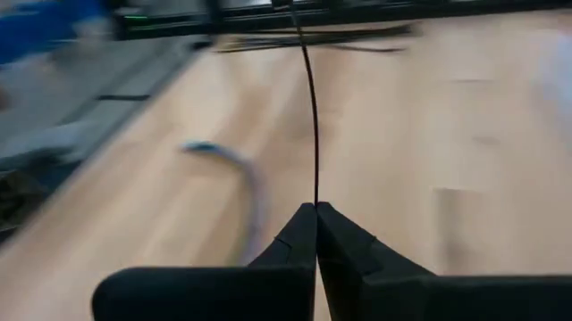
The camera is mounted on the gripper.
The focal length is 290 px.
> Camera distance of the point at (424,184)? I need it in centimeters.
22.8
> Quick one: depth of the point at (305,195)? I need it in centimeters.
24.2
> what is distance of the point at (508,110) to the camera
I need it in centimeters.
26.6
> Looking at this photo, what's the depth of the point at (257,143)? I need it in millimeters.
301
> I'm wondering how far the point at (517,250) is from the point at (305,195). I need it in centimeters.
14.7
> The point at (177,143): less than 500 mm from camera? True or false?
true
